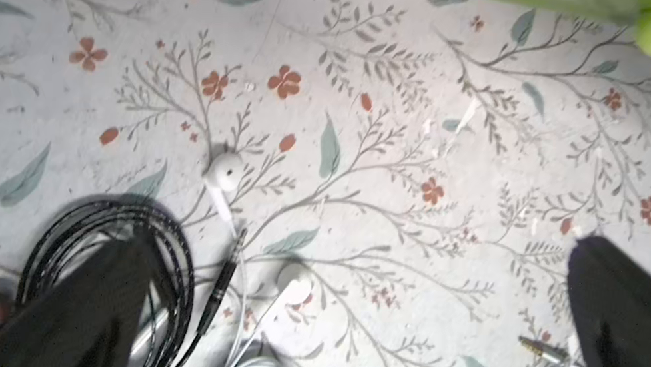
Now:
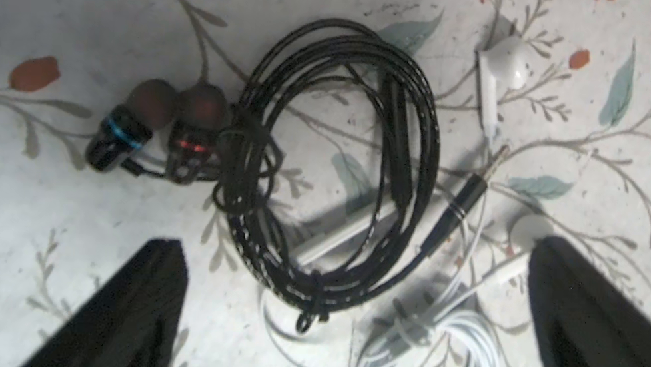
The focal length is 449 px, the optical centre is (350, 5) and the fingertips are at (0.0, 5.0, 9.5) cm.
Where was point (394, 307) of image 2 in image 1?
out of view
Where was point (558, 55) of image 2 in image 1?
[269, 147]
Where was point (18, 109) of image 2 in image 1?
out of view
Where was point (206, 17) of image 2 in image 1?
out of view
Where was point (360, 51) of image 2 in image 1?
[108, 218]
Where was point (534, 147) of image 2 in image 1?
[275, 217]
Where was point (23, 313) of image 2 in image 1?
out of view
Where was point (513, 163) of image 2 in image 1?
[262, 236]
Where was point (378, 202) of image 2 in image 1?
[154, 315]
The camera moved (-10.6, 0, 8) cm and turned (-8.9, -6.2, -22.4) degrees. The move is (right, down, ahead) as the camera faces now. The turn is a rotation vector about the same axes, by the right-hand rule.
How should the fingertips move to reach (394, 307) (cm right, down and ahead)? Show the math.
In image 1: out of view, so can't triangulate
Estimated depth ≈ 14.6 cm
Right of the camera ≈ 1.4 cm
Down from the camera ≈ 9.2 cm
From the fingertips = (right, down, depth) - fingertips = (1.4, 9.2, 14.6) - (0.0, 5.0, 9.5) = (1.4, 4.2, 5.1) cm
Between the fingers? no
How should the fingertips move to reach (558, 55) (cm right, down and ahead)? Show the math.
In image 1: (269, 147)
Lens distortion: small
Without the rotation = (269, 147) rotated by (8.9, 6.2, 22.4) degrees = (287, 43)
Shift in x = 287 - 558 = -271 px
Pixels from centre = 287 - 350 = -63 px
Depth = (focal length * move right - pixels from centre * move ahead) / shift = (449 * (-10.6) - (-63) * 8) / (-271) = (-4759.4 - (-504)) / (-271) = -4255.4 / (-271) = 15.7 cm
Right of the camera ≈ 7.3 cm
Down from the camera ≈ 1.6 cm
From the fingertips = (right, down, depth) - fingertips = (7.3, 1.6, 15.7) - (0.0, 5.0, 9.5) = (7.3, -3.4, 6.2) cm
Between the fingers? no
